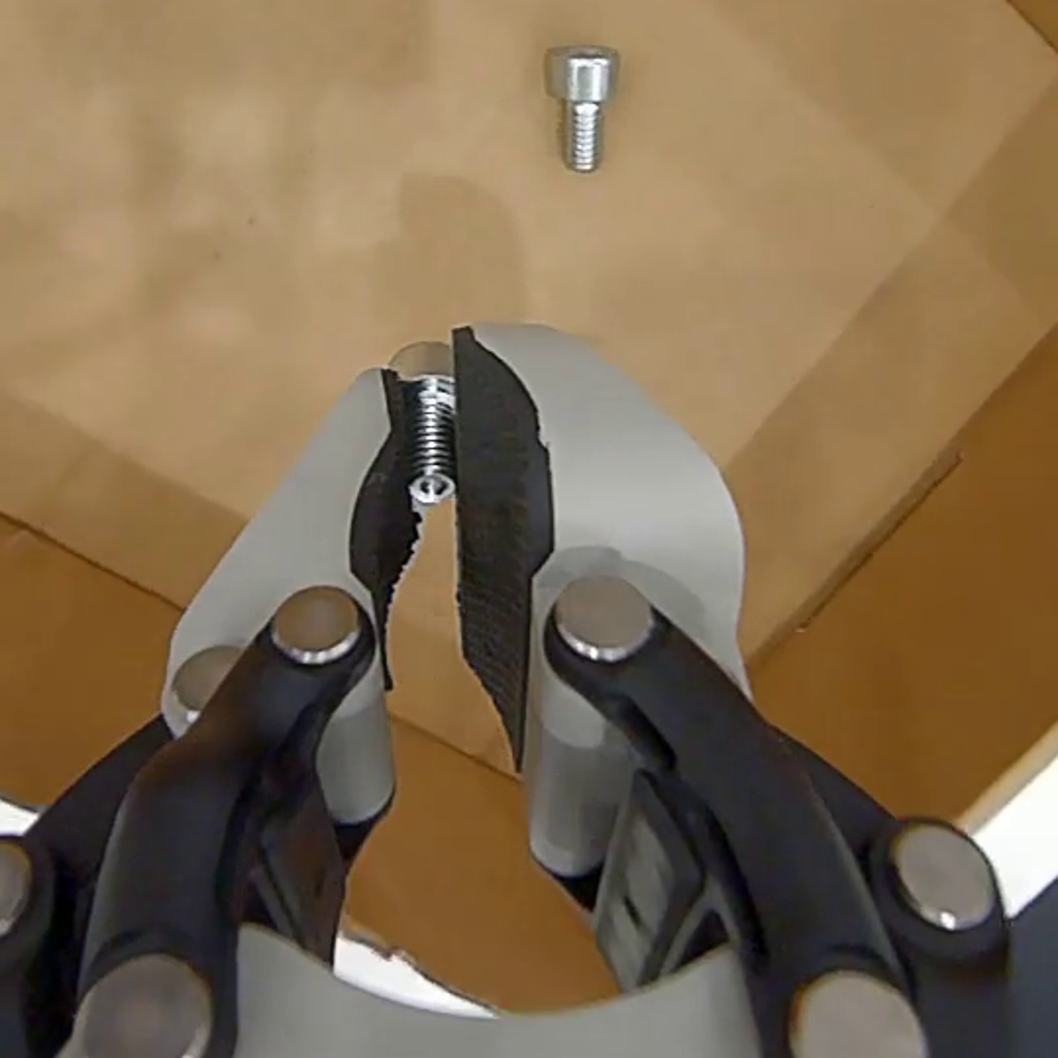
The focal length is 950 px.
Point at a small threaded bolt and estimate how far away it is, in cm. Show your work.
Pixel: (581, 79)
Opposite edges: (581, 46), (581, 171)
Apparent size = 171 - 46 = 125 px
Actual size ~ 2.2 cm
Depth = focal length * actual size / apparent size = 950 * 2.2 / 125 = 16.7 cm
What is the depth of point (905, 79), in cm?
18.2
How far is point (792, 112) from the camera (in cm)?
18.2
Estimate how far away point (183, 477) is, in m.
0.196
